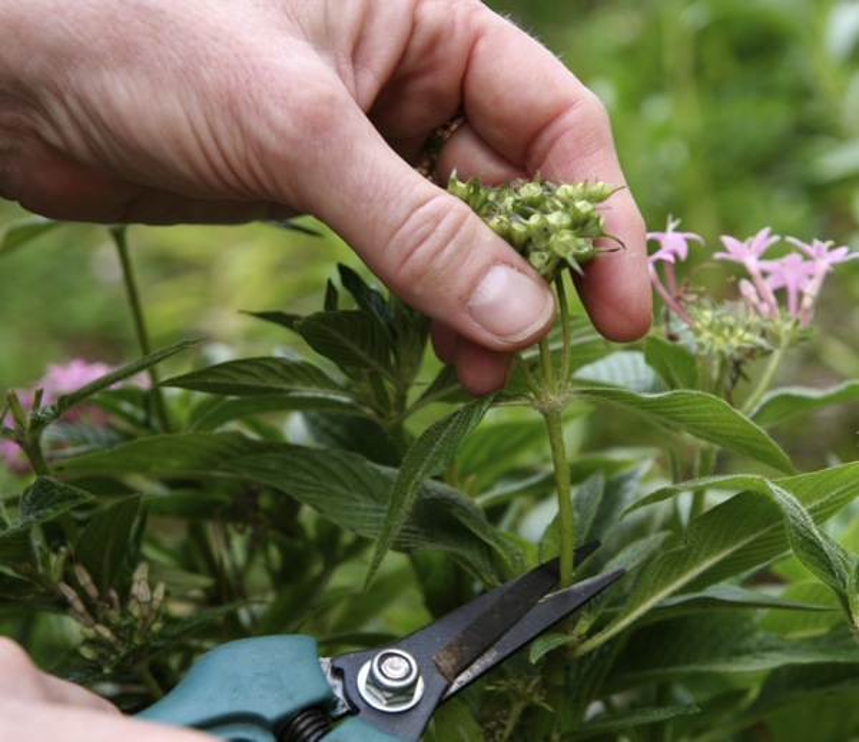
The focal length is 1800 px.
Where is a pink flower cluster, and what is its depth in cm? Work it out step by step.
Position in the image: (758, 271)
Edges: (649, 262), (858, 257)
Apparent size = √((858 − 649)² + (262 − 257)²) = 209 px
True size ≈ 5.0 cm
Distance from the camera = focal length × true size / apparent size = 1800 × 5.0 / 209 = 43.1 cm
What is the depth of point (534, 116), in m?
0.43
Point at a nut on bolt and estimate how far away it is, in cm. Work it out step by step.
Position in the image: (391, 681)
Edges: (358, 673), (423, 689)
Apparent size = √((423 − 358)² + (689 − 673)²) = 67 px
True size ≈ 1.3 cm
Distance from the camera = focal length × true size / apparent size = 1800 × 1.3 / 67 = 34.9 cm
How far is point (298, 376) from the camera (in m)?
0.41
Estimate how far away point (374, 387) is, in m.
0.42
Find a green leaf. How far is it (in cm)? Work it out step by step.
Position in the image: (311, 484)
Edges: (62, 463), (508, 549)
Apparent size = √((508 − 62)² + (549 − 463)²) = 454 px
True size ≈ 10.4 cm
Distance from the camera = focal length × true size / apparent size = 1800 × 10.4 / 454 = 41.2 cm
